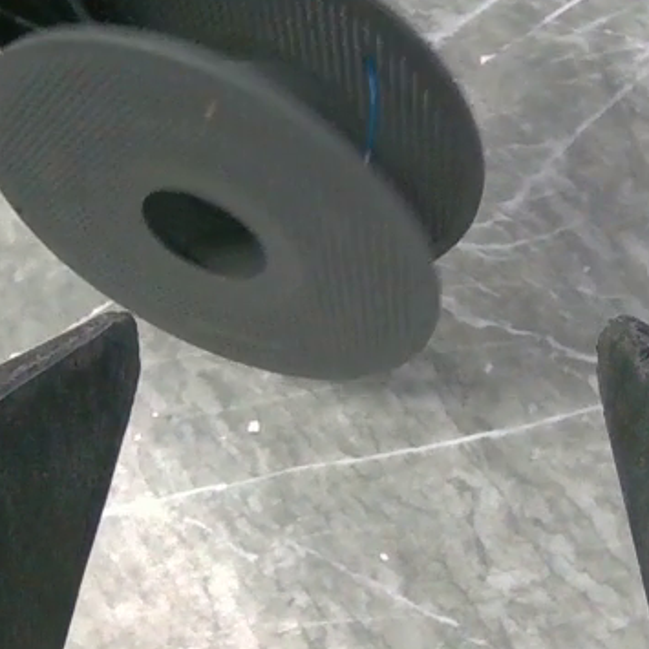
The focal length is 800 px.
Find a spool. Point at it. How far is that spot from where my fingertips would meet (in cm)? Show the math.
Where the fingertips would meet: pixel (367, 332), depth ≈ 14.9 cm
Spool: pixel (212, 227), depth ≈ 31.8 cm
Ahead = object depth − fingertip depth = 31.8 − 14.9 = 16.9 cm
Right of the fingertips ≈ -6.8 cm
Down from the fingertips ≈ -2.1 cm
Straight-line distance = √(ahead² + right² + down²) = √(16.9² + (-6.8)² + (-2.1)²) = 18.3 cm
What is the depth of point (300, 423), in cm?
42.8
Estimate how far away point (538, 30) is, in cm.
49.7
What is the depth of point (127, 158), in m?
0.29
